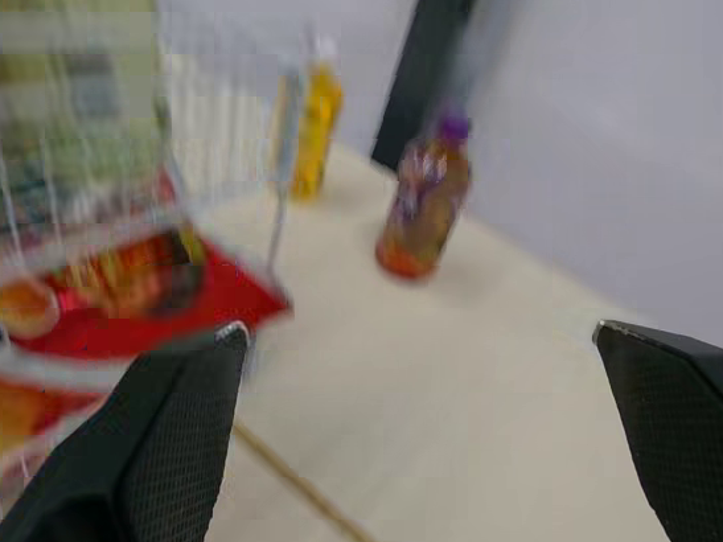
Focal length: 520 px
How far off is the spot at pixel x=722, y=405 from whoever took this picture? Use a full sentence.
The z-distance from the camera to the spot at pixel x=722, y=405 is 0.064m.
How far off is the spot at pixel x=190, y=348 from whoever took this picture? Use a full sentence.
The z-distance from the camera to the spot at pixel x=190, y=348 is 0.078m.
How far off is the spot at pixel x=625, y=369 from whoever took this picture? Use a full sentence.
The z-distance from the camera to the spot at pixel x=625, y=369 is 0.090m.
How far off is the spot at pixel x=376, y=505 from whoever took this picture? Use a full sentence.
The z-distance from the camera to the spot at pixel x=376, y=505 is 0.291m.
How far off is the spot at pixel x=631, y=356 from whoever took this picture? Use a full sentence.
The z-distance from the camera to the spot at pixel x=631, y=356 is 0.088m.
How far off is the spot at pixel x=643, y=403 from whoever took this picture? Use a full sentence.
The z-distance from the camera to the spot at pixel x=643, y=403 is 0.083m.
